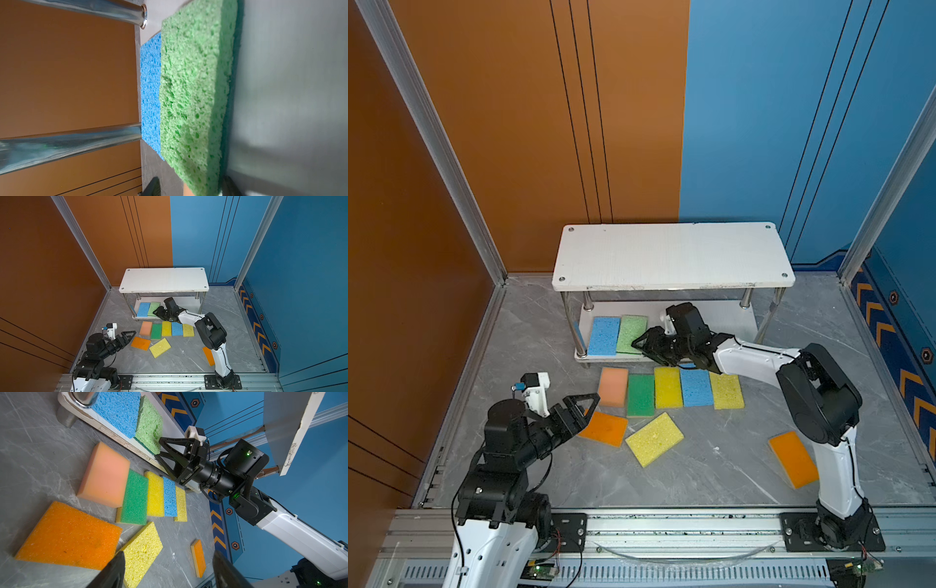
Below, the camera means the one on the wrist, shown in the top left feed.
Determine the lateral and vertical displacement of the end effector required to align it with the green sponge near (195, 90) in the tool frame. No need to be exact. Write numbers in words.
Right zero centimetres, up five centimetres.
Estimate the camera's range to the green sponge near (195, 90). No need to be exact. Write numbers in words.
Nine centimetres.
